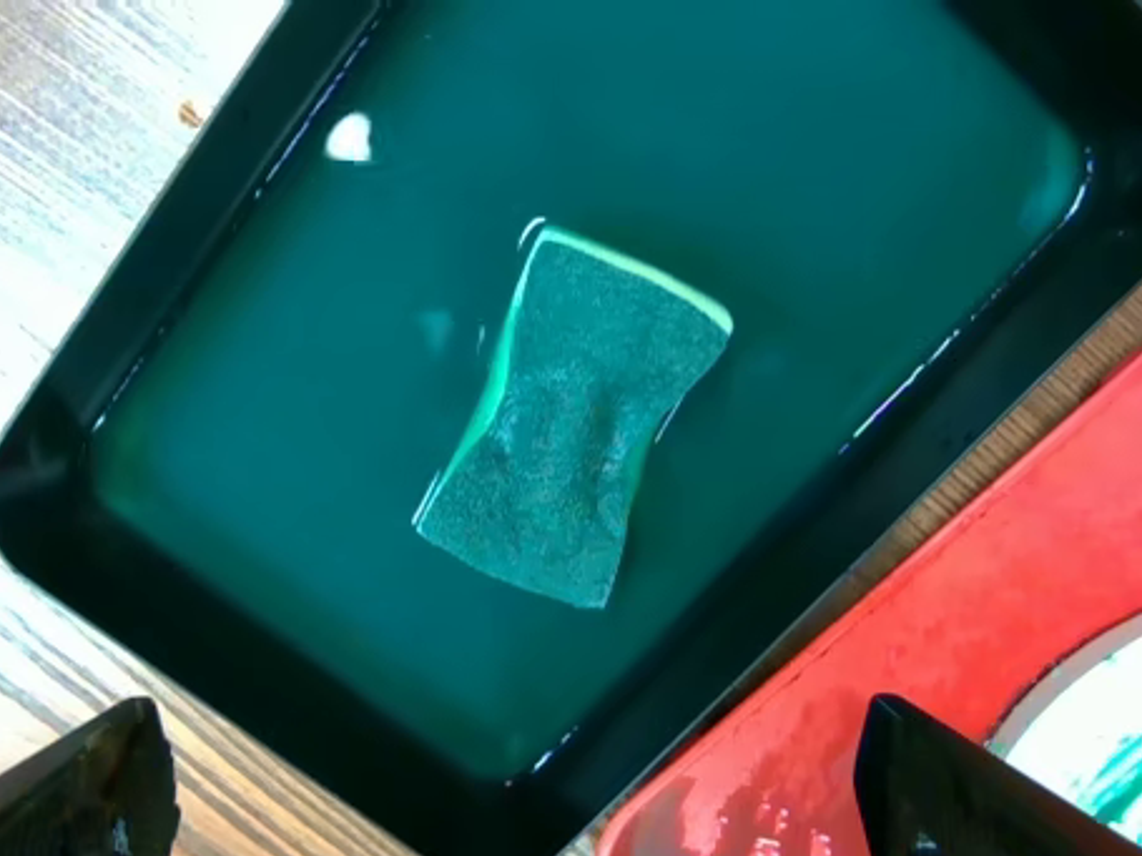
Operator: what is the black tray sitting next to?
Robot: the black tray is next to a red object with a round whitish area.
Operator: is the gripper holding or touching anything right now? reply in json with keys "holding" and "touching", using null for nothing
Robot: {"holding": null, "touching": null}
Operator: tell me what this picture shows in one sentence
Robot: a green sponge sits in a black tray of greenish liquid on a wooden surface, with a red object beside the tray and dark gripper fingers at the bottom corners.
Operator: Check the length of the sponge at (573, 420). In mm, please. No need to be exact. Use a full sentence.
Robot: The object referred to as the sponge at (573, 420) is roughly 94 millimeters long.
